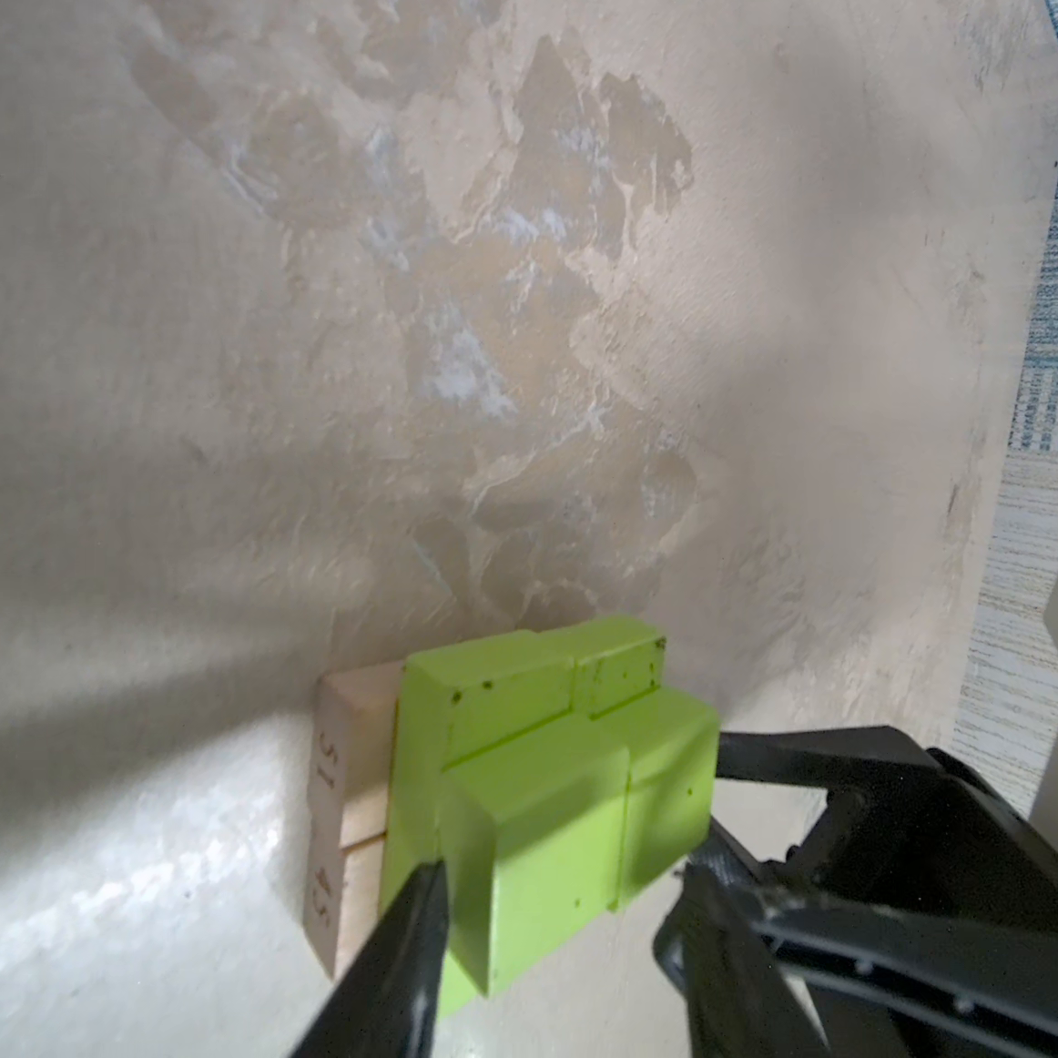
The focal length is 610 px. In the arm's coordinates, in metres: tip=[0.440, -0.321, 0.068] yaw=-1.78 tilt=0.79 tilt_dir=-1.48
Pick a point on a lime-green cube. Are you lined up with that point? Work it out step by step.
Lime-green cube: at (669, 729)
Spot straight below the gripper: (542, 832)
Error right in the picture ≈ 0.036 m
Error up in the picture ≈ -0.002 m
Picture right, in the arm's axes = (cos(yaw), sin(yaw)) = (cos(-1.78), sin(-1.78)) = (-0.208, -0.978)
Picture up, in the arm's axes = (-sin(yaw), cos(yaw)) = (0.978, -0.208)
Move = error right * picture right + error up * picture up = 0.036 * (-0.208, -0.978) + (-0.002) * (0.978, -0.208) = (-0.009, -0.035) m
Goal = tip + move = (0.440, -0.321) + (-0.009, -0.035) = (0.431, -0.356) m
Distance to move = sqrt((-0.009)^2 + (-0.035)^2) = 0.036 m
Lined up (within 0.02 m)? 0.036 >= 0.02, so no
